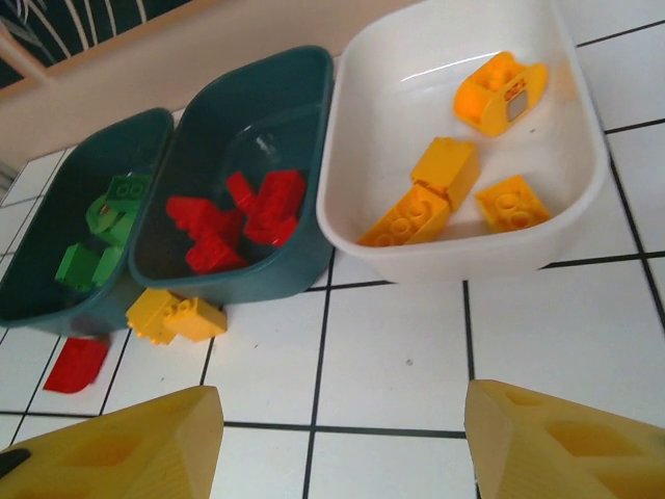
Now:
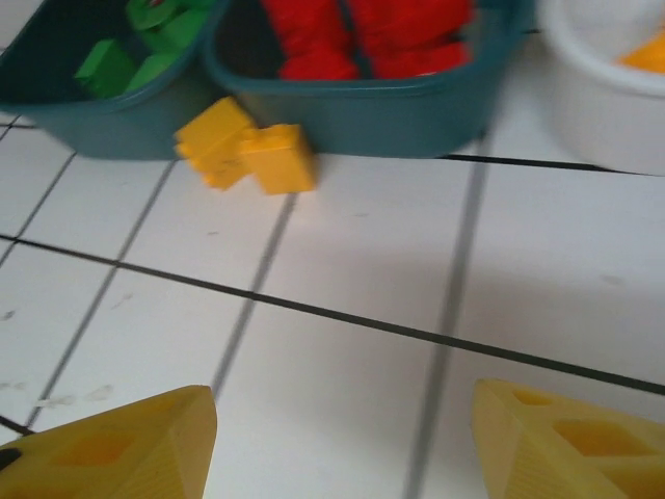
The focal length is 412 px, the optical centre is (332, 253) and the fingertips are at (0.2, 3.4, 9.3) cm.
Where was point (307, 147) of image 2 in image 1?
[210, 307]
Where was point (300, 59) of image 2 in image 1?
[194, 248]
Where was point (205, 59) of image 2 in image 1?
[130, 269]
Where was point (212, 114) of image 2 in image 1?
[144, 299]
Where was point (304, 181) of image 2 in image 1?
[216, 328]
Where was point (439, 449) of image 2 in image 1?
out of view
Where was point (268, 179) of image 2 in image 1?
[190, 334]
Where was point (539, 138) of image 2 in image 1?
[359, 265]
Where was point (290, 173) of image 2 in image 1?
[204, 326]
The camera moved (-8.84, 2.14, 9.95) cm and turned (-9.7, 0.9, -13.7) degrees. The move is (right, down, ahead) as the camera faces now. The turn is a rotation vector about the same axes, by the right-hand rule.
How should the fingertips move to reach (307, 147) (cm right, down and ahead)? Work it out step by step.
Same point in image 1: (210, 307)
Lens distortion: small
Without the rotation = (210, 307) rotated by (9.7, -0.9, 13.7) degrees = (202, 206)
Shift in x = 202 − 307 = -105 px
Pixels from centre = 202 − 332 = -130 px
Depth = (focal length × move right − pixels from centre × move ahead) ÷ shift = (412 × (-8.84) − (-130) × 9.95) ÷ (-105) = (-3642.08 − (-1293.5)) ÷ (-105) = -2348.58 ÷ (-105) = 22.4 cm
Right of the camera = (x − centre x) × depth ÷ focal length = (307 − 332) × 22.4 ÷ 412 = -1.4 cm
Down from the camera = (y − centre y) × depth ÷ focal length = (147 − 253) × 22.4 ÷ 412 = -5.8 cm
From the fingertips = (right, down, depth) − fingertips = (-1.4, -5.8, 22.4) − (0.2, 3.4, 9.3) = (-1.6, -9.2, 13.1) cm
Is that point where the fingertips would close? no
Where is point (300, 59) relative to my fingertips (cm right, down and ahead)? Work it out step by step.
Same point in image 1: (194, 248)
Lens distortion: small
Without the rotation = (194, 248) rotated by (9.7, -0.9, 13.7) degrees = (197, 143)
Shift in x = 197 − 300 = -103 px
Pixels from centre = 197 − 332 = -135 px
Depth = (focal length × move right − pixels from centre × move ahead) ÷ shift = (412 × (-8.84) − (-135) × 9.95) ÷ (-103) = (-3642.08 − (-1343.25)) ÷ (-103) = -2298.83 ÷ (-103) = 22.3 cm
Right of the camera = (x − centre x) × depth ÷ focal length = (300 − 332) × 22.3 ÷ 412 = -1.7 cm
Down from the camera = (y − centre y) × depth ÷ focal length = (59 − 253) × 22.3 ÷ 412 = -10.5 cm
From the fingertips = (right, down, depth) − fingertips = (-1.7, -10.5, 22.3) − (0.2, 3.4, 9.3) = (-1.9, -13.9, 13.0) cm
Is that point where the fingertips would close? no
